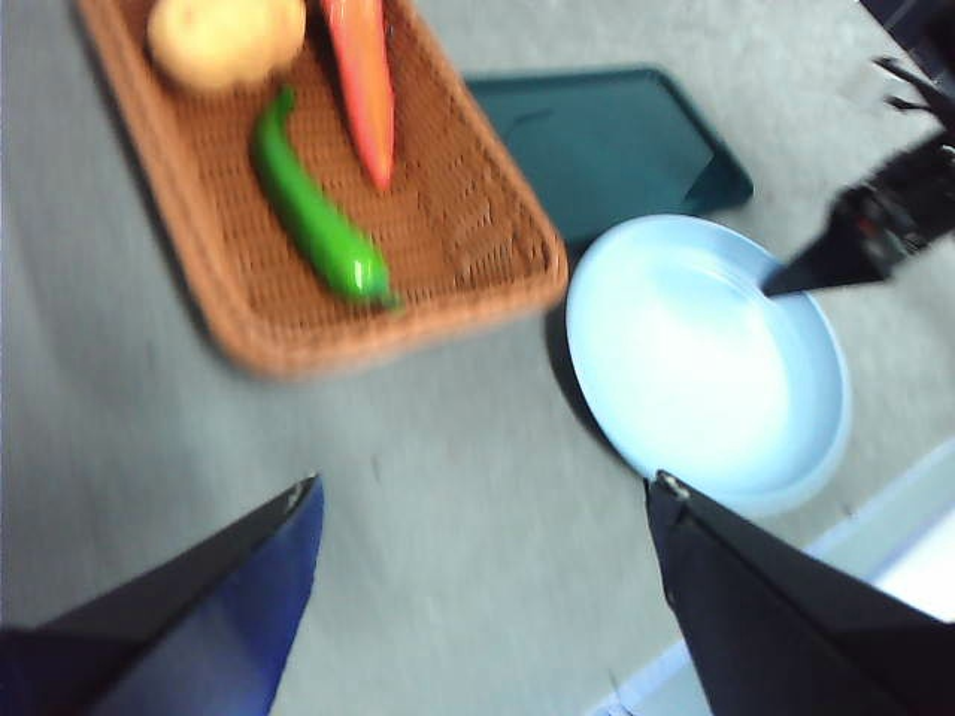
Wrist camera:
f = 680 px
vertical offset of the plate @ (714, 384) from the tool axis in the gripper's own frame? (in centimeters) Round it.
down: 11 cm
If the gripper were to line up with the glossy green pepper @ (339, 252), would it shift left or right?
left
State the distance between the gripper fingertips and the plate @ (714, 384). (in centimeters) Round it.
37 cm
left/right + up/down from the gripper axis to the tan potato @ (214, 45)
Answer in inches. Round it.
left: 6 in; up: 4 in
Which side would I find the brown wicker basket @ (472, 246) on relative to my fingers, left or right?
left
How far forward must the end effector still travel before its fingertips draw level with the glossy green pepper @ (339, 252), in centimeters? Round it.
24 cm
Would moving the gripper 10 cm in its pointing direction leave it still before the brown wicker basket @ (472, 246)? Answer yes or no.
yes
